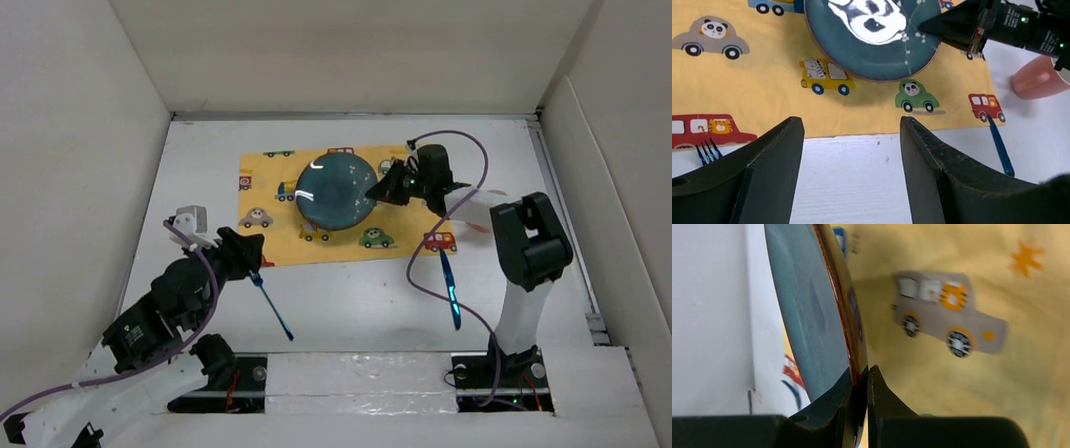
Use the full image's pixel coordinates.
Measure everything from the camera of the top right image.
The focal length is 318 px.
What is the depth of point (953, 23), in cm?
46.5
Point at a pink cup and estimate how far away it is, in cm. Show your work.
Pixel: (1038, 79)
Endpoints: (1035, 58), (1049, 96)
Span in pixels = sqrt((1049 - 1035)^2 + (96 - 58)^2) = 40 px
True span ≈ 7.7 cm
Distance from the camera = focal length * true span / span in pixels = 318 * 7.7 / 40 = 61.2 cm
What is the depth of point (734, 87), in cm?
39.6
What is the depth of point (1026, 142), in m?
0.608
